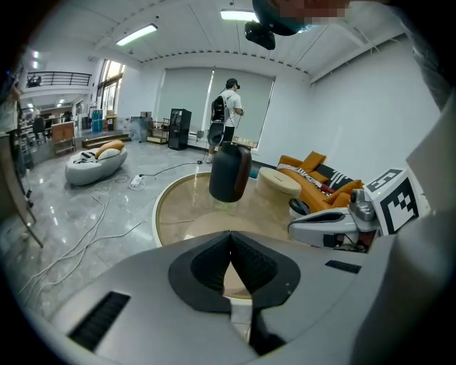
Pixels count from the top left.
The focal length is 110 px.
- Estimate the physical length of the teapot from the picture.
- 18.5 cm.
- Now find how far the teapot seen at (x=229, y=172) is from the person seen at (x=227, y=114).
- 180.5 cm.
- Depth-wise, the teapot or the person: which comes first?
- The teapot.
